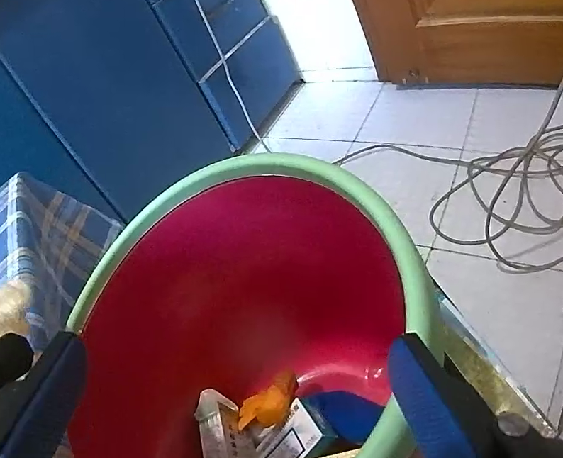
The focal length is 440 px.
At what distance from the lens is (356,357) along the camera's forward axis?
1.359 feet

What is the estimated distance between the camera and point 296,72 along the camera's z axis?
1.378 meters

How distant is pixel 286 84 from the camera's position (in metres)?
1.346

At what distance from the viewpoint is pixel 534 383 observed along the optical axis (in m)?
0.582

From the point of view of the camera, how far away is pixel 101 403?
0.277 m

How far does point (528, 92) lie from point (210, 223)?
1.052m

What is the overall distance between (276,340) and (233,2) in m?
1.031

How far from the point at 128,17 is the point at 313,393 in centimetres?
87.1

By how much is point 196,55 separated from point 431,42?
2.018 ft

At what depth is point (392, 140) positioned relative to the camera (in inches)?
42.55

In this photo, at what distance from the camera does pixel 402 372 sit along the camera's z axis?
0.105 m

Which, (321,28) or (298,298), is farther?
(321,28)

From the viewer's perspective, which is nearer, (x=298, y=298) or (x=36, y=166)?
(x=298, y=298)

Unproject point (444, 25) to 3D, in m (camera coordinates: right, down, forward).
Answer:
(0.422, -0.508, 0.962)

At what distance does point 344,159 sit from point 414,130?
0.652 feet

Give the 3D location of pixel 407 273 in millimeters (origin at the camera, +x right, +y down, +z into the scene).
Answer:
(57, 20, 190)

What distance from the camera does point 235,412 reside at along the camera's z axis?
376 mm

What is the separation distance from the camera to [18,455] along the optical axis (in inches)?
2.52

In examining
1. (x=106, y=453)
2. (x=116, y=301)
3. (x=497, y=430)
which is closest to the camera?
(x=497, y=430)

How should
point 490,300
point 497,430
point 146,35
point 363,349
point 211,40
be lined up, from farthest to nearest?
point 211,40 → point 146,35 → point 490,300 → point 363,349 → point 497,430

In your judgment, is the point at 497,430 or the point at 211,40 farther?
the point at 211,40

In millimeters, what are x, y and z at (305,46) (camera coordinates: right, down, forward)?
(86, -579, 1301)

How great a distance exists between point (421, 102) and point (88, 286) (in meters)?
1.067
